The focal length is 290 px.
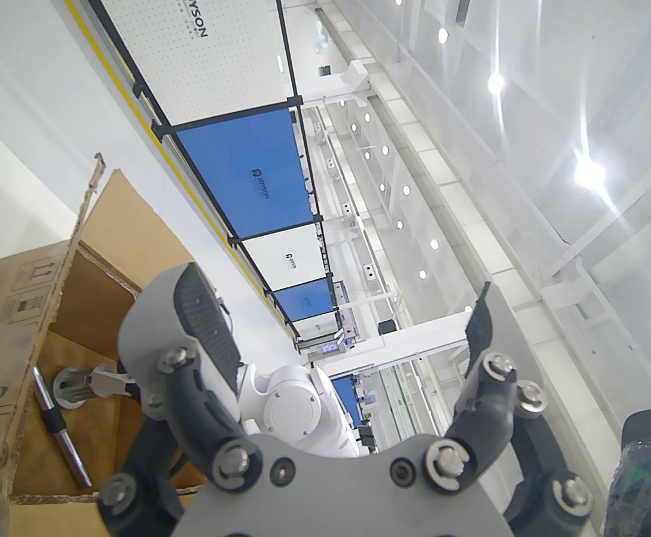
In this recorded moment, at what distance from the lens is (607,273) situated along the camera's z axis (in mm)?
3714

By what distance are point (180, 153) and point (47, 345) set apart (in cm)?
250.5

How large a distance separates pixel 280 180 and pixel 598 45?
13.565ft

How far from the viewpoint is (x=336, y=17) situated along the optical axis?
323.72 inches

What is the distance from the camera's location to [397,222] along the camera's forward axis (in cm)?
806.8

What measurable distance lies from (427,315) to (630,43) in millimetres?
6279

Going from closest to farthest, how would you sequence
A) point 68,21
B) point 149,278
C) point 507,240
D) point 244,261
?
point 149,278 → point 68,21 → point 244,261 → point 507,240

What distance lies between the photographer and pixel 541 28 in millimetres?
3522

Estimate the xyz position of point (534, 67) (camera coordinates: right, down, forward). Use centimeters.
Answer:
(307.3, -299.2, 384.5)

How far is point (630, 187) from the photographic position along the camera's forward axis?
10.211 ft

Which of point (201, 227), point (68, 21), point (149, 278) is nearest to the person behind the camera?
point (149, 278)

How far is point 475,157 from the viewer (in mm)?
5557

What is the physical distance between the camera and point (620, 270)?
351.1 cm

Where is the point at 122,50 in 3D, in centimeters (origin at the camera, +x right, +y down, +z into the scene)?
(-132.4, -141.3, 183.0)

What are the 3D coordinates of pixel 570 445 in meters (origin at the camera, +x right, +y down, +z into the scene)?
(4.034, 2.941, 4.177)

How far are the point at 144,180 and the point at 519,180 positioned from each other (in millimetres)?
5468

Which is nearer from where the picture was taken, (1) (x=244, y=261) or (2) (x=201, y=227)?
(2) (x=201, y=227)

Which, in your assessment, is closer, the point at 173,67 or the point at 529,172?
the point at 173,67

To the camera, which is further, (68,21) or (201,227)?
(201,227)

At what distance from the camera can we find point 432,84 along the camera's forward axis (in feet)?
19.79

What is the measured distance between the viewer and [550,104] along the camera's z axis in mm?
3801

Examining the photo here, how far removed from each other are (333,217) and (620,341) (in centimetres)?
614.3

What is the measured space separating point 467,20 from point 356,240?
5032 mm
